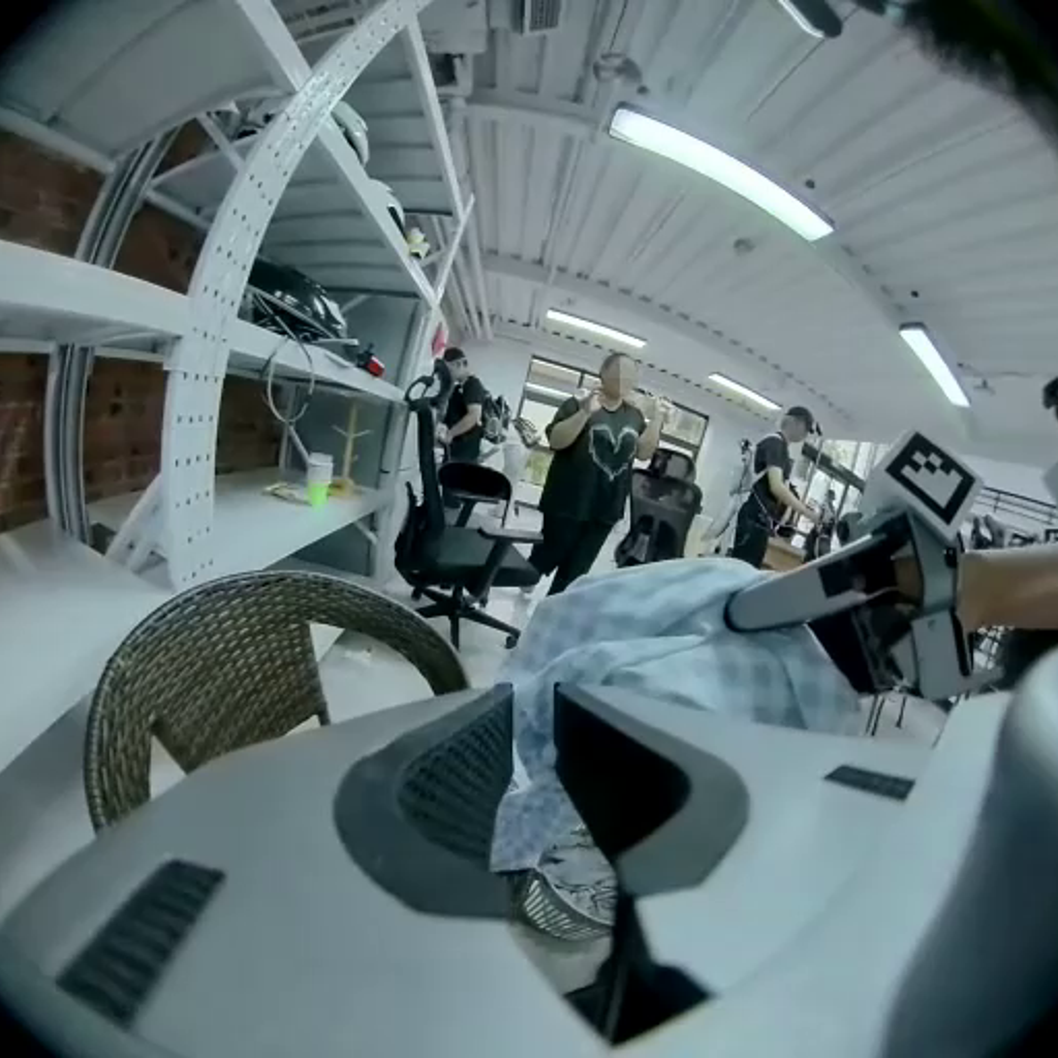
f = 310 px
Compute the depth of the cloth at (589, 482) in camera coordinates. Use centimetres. roughly 153.8 centimetres
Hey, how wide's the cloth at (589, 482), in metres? roughly 0.409 metres
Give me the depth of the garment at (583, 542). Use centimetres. roughly 165.2 centimetres
